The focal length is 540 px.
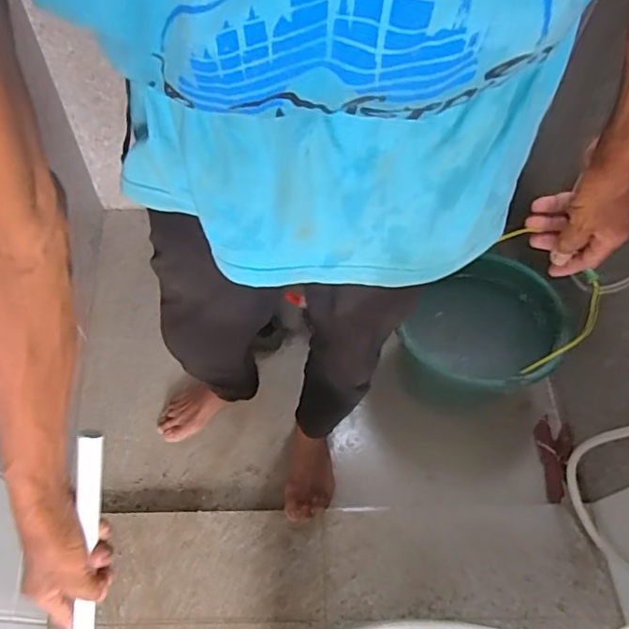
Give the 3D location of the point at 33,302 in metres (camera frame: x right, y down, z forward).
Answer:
(-0.185, -0.006, 0.337)

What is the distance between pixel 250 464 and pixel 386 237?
2.386ft

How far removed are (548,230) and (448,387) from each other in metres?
0.600

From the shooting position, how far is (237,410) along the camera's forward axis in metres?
1.129

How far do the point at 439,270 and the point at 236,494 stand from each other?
0.712m

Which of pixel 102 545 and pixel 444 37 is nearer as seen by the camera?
pixel 444 37

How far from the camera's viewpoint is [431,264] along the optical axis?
19.63 inches

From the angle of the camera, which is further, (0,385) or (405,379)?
(405,379)

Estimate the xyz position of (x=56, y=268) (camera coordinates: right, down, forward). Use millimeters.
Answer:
(-170, -28, 343)

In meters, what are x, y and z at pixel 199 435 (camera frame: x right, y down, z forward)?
(-0.250, 0.265, 1.101)

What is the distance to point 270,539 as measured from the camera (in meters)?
0.952

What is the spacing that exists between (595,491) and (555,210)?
660 mm

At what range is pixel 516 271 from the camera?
44.34 inches

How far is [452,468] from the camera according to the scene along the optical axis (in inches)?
43.79

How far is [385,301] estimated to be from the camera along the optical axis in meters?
0.615

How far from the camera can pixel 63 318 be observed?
36.0cm

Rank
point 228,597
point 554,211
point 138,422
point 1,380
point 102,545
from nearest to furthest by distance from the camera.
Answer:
point 1,380 → point 102,545 → point 554,211 → point 228,597 → point 138,422

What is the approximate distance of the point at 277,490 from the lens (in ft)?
3.389

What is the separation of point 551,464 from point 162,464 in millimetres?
789

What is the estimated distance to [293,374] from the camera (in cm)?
116.9

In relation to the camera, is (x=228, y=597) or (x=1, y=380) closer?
(x=1, y=380)

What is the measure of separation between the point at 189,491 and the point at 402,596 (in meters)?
0.452

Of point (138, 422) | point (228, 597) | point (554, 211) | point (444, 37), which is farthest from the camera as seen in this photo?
point (138, 422)
